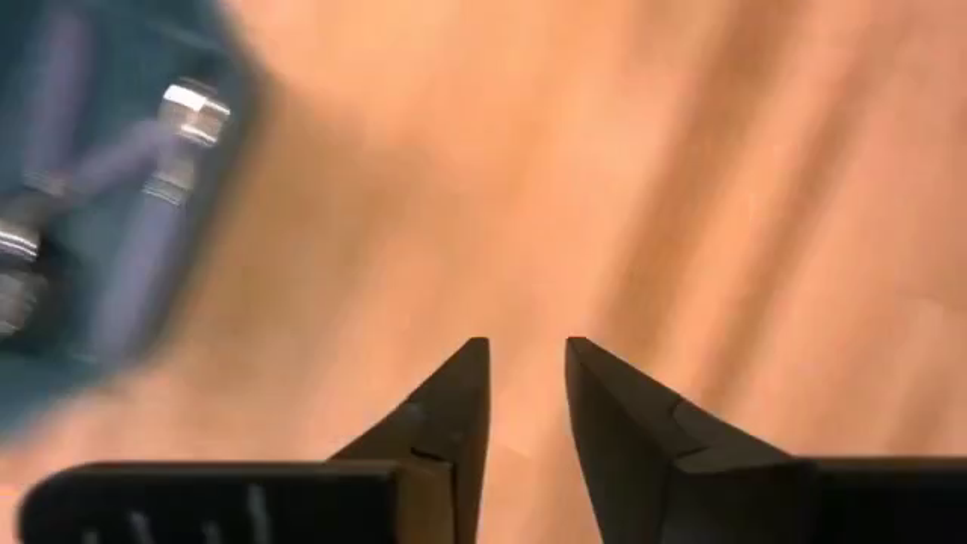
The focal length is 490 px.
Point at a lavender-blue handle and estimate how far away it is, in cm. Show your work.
Location: (58, 95)
Edge pixels: (37, 87), (83, 96)
Apparent span = √((83 - 37)² + (96 - 87)²) = 47 px
True span ≈ 2.2 cm
Distance = focal length × true span / apparent span = 490 × 2.2 / 47 = 22.9 cm
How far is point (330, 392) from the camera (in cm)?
24.9
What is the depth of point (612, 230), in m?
0.252
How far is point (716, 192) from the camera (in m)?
0.253
